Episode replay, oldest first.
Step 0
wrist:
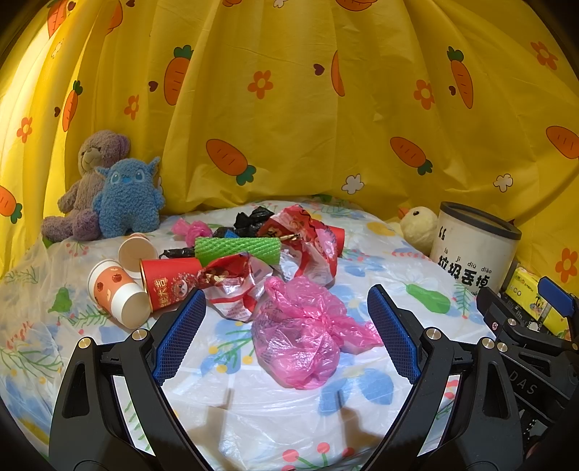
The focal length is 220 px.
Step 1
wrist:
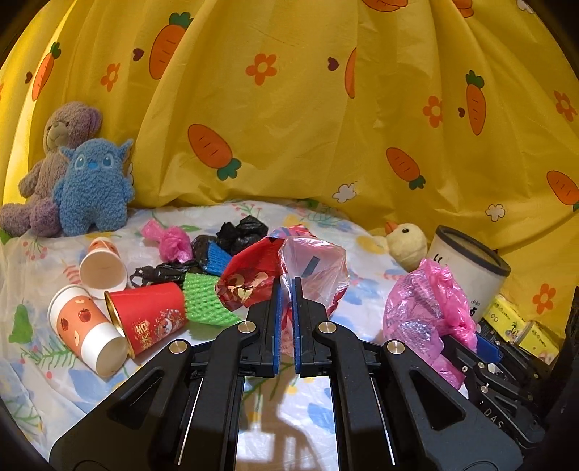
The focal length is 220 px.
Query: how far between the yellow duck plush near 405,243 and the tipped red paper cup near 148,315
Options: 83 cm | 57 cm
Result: 57 cm
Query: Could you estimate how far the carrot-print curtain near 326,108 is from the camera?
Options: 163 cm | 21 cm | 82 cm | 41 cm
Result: 41 cm
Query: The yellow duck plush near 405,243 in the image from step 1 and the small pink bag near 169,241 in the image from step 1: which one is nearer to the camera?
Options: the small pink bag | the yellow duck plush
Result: the small pink bag
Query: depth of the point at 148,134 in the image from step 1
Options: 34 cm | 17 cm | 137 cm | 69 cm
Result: 34 cm
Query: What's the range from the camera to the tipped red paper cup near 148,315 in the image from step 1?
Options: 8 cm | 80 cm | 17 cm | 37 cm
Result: 17 cm
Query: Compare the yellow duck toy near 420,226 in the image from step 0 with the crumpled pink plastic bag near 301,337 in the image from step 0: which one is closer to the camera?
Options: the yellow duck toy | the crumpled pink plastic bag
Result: the crumpled pink plastic bag
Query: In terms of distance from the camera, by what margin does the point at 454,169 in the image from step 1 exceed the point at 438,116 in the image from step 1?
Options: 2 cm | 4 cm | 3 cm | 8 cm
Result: 8 cm
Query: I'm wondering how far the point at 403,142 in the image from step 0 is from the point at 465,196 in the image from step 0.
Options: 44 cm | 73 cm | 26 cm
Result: 26 cm
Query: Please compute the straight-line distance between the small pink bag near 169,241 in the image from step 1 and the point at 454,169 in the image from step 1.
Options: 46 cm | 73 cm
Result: 73 cm
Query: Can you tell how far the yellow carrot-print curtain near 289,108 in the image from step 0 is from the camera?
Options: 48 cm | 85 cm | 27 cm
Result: 48 cm
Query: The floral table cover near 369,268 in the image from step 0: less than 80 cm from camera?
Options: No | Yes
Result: Yes
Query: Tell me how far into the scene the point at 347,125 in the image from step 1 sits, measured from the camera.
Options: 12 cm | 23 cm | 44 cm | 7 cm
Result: 44 cm
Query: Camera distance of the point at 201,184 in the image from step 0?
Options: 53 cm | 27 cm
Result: 53 cm
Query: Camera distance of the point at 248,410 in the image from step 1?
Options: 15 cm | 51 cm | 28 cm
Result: 15 cm
